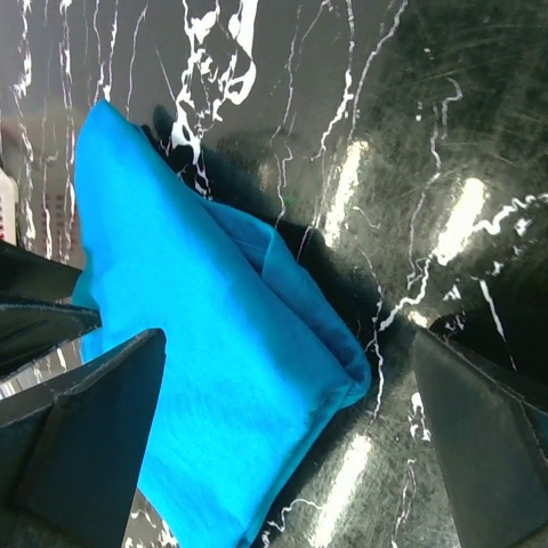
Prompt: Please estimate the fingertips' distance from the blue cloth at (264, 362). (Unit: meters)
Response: Looks like 0.019 m.

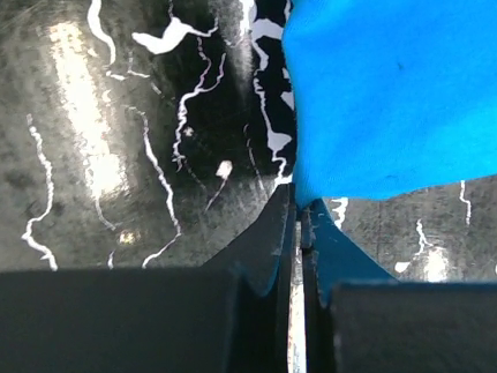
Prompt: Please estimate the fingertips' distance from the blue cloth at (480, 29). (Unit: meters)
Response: Looks like 0.076 m.

